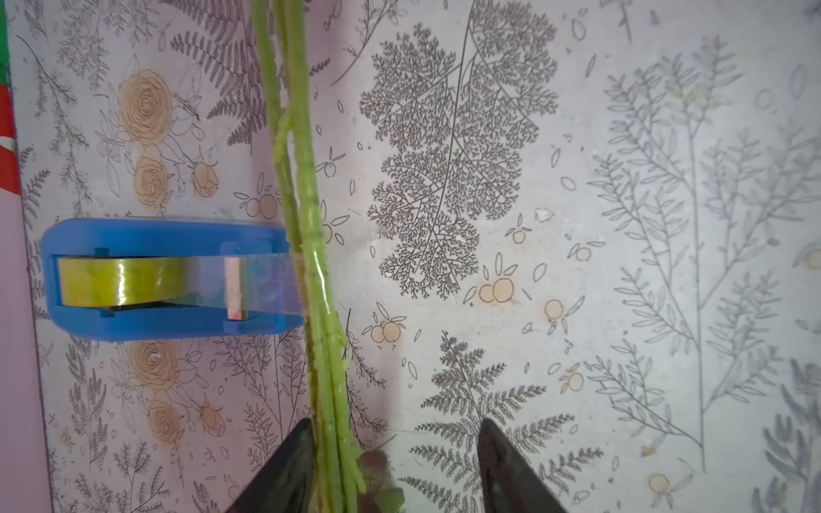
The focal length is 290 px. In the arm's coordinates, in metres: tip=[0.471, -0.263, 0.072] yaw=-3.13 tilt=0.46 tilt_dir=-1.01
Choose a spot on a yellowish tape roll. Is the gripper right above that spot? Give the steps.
Yellowish tape roll: pixel (98, 282)
Going straight down, the gripper lands at: (426, 365)
Gap right in the image: about -0.126 m
Gap up in the image: about 0.043 m
Image right, in the arm's axes = (cos(yaw), sin(yaw)) = (cos(-3.13), sin(-3.13)) = (-1.000, -0.012)
Image up, in the arm's axes = (-sin(yaw), cos(yaw)) = (0.012, -1.000)
Move = gap right * image right + gap up * image up = -0.126 * (-1.000, -0.012) + 0.043 * (0.012, -1.000) = (0.127, -0.041) m
Goal = tip + move = (0.471, -0.263) + (0.127, -0.041) = (0.598, -0.304) m
Distance to move = sqrt(0.127^2 + (-0.041)^2) = 0.133 m
Lined up (within 0.02 m)? 0.133 >= 0.02, so no
